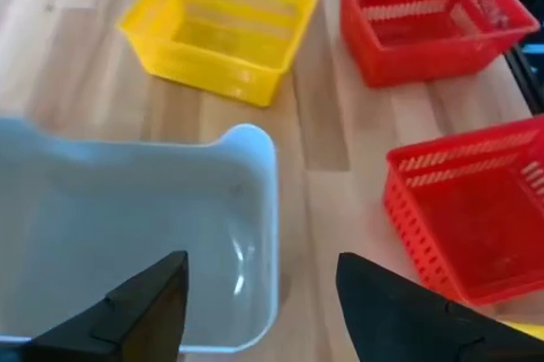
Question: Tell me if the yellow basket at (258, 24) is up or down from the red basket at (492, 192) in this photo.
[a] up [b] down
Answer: [a]

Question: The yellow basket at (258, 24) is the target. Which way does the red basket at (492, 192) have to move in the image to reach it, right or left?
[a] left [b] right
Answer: [a]

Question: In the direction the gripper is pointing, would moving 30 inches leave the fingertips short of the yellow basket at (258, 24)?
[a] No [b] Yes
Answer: [a]

